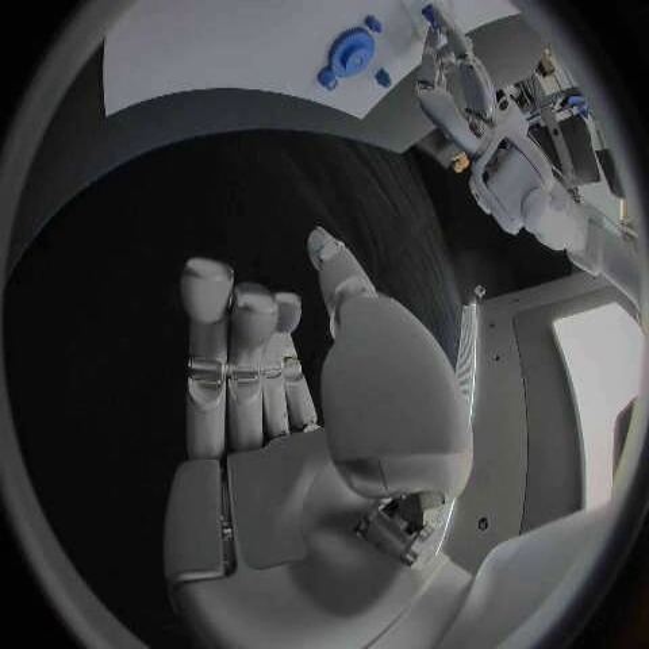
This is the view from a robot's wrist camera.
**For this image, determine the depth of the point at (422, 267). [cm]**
135.2 cm

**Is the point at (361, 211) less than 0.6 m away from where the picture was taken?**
No

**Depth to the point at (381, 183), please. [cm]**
107.0 cm

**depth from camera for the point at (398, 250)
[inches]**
45.2 in

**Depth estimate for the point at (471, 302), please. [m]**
2.018 m

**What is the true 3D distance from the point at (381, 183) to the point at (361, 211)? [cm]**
34.0 cm

